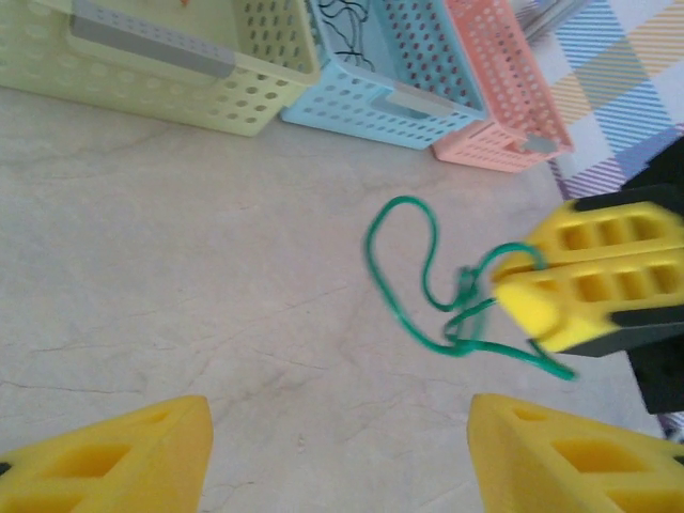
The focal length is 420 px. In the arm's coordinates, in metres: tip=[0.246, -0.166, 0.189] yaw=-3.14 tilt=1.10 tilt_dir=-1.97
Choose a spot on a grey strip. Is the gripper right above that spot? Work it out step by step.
Grey strip: at (96, 24)
Spot straight below the gripper: (135, 458)
Error right in the picture ≈ -0.079 m
Error up in the picture ≈ 0.177 m
Picture right, in the arm's axes = (cos(yaw), sin(yaw)) = (cos(-3.14), sin(-3.14)) = (-1.000, -0.002)
Picture up, in the arm's axes = (-sin(yaw), cos(yaw)) = (0.002, -1.000)
Move = error right × picture right + error up × picture up = -0.079 × (-1.000, -0.002) + 0.177 × (0.002, -1.000) = (0.079, -0.177) m
Target = tip + move = (0.246, -0.166) + (0.079, -0.177) = (0.325, -0.343) m
Distance to move = √(0.079² + (-0.177)²) = 0.194 m
Lined up (within 0.02 m)? 0.194 ≥ 0.02, so no
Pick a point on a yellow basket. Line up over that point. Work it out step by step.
Yellow basket: at (217, 64)
Spot straight below the gripper: (135, 458)
Error right in the picture ≈ -0.021 m, ignoring height (the point only appears right of the landing spot because of the viewpoint)
Error up in the picture ≈ 0.195 m
Picture right, in the arm's axes = (cos(yaw), sin(yaw)) = (cos(-3.14), sin(-3.14)) = (-1.000, -0.002)
Picture up, in the arm's axes = (-sin(yaw), cos(yaw)) = (0.002, -1.000)
Move = error right × picture right + error up × picture up = -0.021 × (-1.000, -0.002) + 0.195 × (0.002, -1.000) = (0.021, -0.195) m
Target = tip + move = (0.246, -0.166) + (0.021, -0.195) = (0.267, -0.361) m
Distance to move = √(0.021² + (-0.195)²) = 0.196 m
Lined up to begin with (within 0.02 m)? 0.196 ≥ 0.02, so no
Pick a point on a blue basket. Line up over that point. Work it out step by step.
Blue basket: at (398, 82)
Spot straight below the gripper: (135, 458)
Error right in the picture ≈ 0.114 m
Error up in the picture ≈ 0.270 m
Picture right, in the arm's axes = (cos(yaw), sin(yaw)) = (cos(-3.14), sin(-3.14)) = (-1.000, -0.002)
Picture up, in the arm's axes = (-sin(yaw), cos(yaw)) = (0.002, -1.000)
Move = error right × picture right + error up × picture up = 0.114 × (-1.000, -0.002) + 0.270 × (0.002, -1.000) = (-0.113, -0.270) m
Target = tip + move = (0.246, -0.166) + (-0.113, -0.270) = (0.133, -0.436) m
Distance to move = √((-0.113)² + (-0.270)²) = 0.293 m
Lined up to begin with (within 0.02 m)? 0.293 ≥ 0.02, so no
